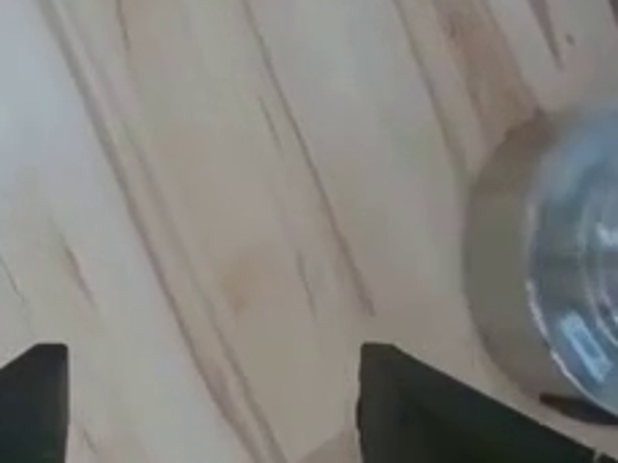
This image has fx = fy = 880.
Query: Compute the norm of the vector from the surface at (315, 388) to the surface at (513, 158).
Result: Around 4.7 in.
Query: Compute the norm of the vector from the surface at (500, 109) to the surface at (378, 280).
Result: Around 3.6 in.
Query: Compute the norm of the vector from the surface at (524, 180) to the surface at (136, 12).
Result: Around 6.1 in.
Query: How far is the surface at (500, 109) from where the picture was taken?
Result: Around 14.8 in.
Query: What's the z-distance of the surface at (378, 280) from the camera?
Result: Around 13.4 in.
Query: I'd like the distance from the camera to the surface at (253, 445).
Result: Around 12.2 in.
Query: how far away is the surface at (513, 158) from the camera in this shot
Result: Around 14.1 in.
